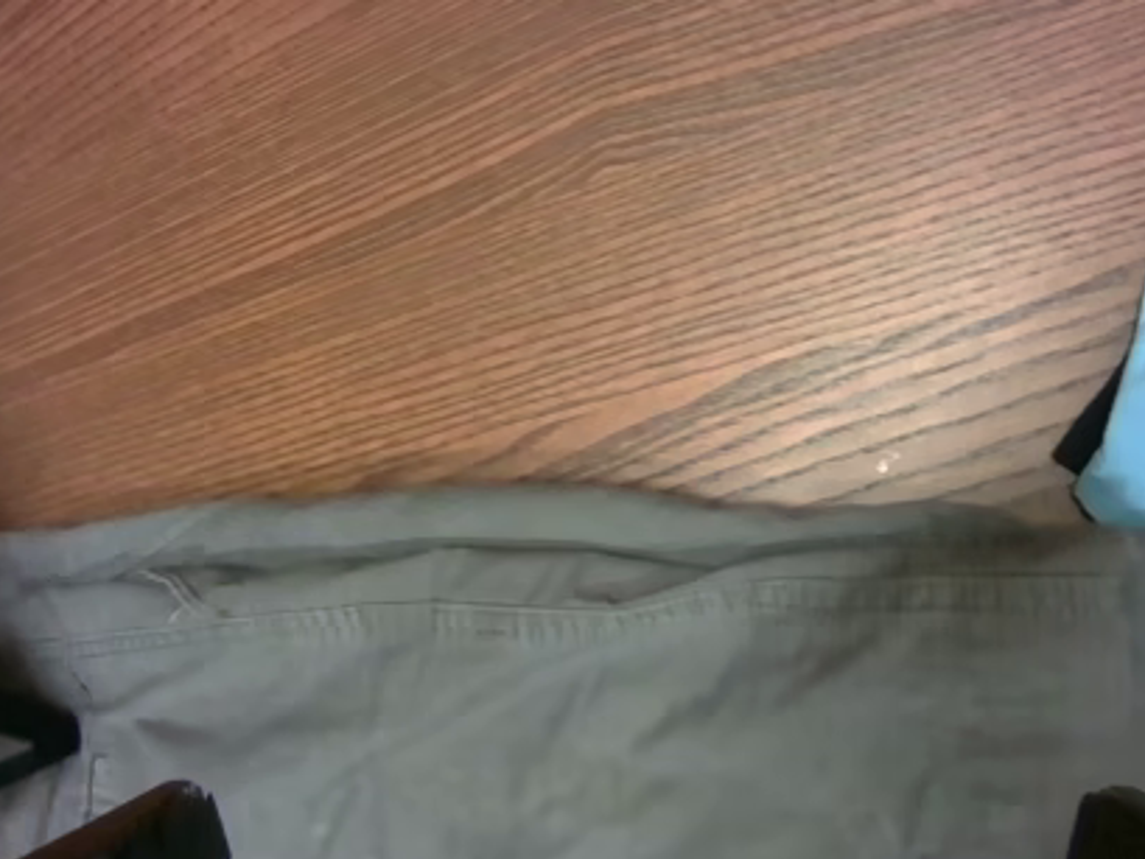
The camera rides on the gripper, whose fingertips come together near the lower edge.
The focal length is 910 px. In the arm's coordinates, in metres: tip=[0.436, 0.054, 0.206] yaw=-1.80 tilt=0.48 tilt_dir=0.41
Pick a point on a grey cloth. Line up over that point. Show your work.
Grey cloth: pixel (636, 751)
Spot straight below the gripper: (840, 577)
Offset right in the image: about -0.070 m
Offset up in the image: about -0.067 m
Image right, in the arm's axes = (cos(yaw), sin(yaw)) = (cos(-1.80), sin(-1.80)) = (-0.227, -0.974)
Image up, in the arm's axes = (-sin(yaw), cos(yaw)) = (0.974, -0.227)
Move = offset right * image right + offset up * image up = -0.070 * (-0.227, -0.974) + (-0.067) * (0.974, -0.227) = (-0.049, 0.083) m
New position = tip + move = (0.436, 0.054) + (-0.049, 0.083) = (0.387, 0.137) m
Distance to move = sqrt((-0.049)^2 + 0.083^2) = 0.096 m
Already lined up (within 0.02 m)? 0.096 >= 0.02, so no
